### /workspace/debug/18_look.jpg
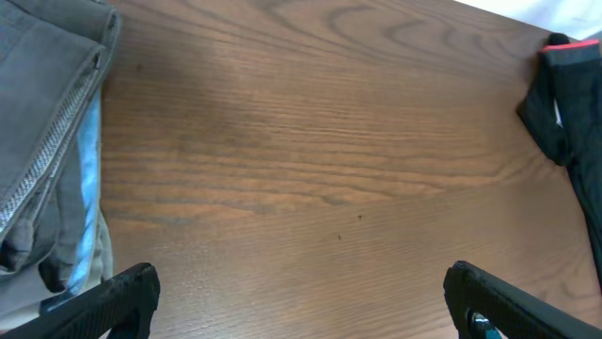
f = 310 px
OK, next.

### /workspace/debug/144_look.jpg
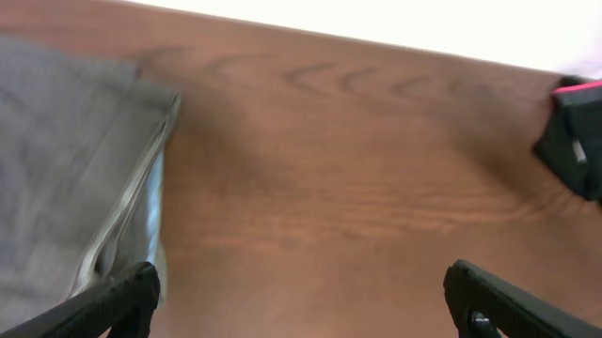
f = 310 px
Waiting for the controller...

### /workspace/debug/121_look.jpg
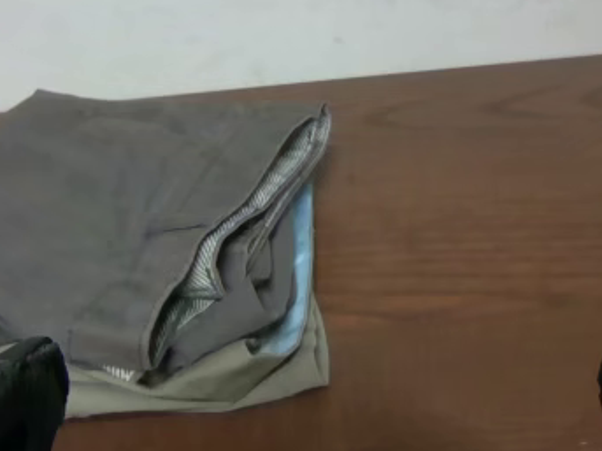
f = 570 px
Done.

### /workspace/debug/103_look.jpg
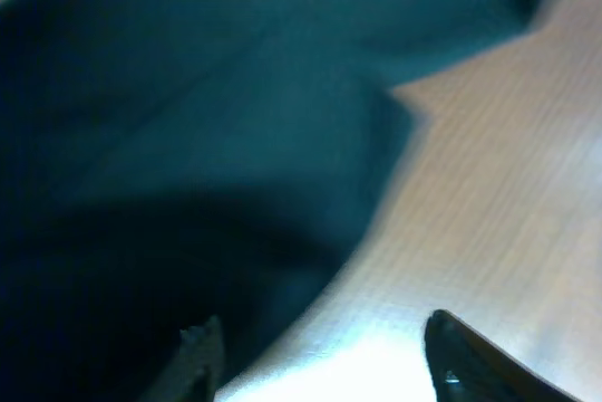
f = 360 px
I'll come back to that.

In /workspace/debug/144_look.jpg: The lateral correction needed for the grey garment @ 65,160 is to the left.
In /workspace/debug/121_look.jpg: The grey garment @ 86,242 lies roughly 9.6 inches from the fingertips.
